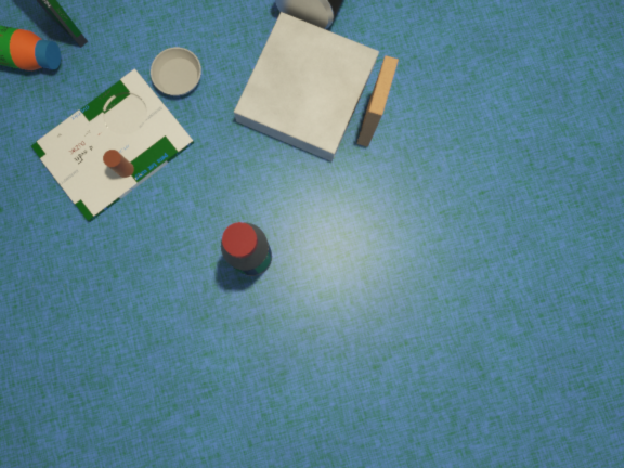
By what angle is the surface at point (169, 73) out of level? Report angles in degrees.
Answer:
0
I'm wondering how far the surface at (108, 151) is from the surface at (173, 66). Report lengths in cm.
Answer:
14
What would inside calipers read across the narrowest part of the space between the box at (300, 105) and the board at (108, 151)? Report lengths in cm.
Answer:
6
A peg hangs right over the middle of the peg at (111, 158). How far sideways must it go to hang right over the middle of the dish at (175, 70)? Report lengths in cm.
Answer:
13
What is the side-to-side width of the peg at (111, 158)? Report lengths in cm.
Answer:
2
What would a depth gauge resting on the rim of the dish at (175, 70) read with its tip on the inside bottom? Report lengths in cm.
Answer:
1
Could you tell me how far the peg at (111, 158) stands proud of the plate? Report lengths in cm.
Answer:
4
